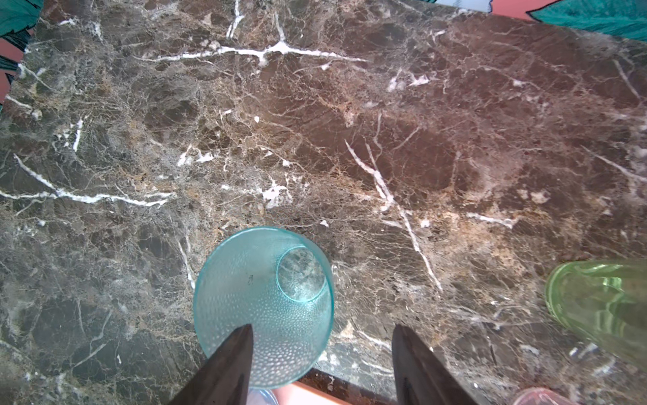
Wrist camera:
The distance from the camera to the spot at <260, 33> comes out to 0.27 m.
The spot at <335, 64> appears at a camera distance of 0.26 m.
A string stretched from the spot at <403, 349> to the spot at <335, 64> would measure 0.27 m.
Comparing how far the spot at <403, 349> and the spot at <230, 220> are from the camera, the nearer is the spot at <403, 349>.
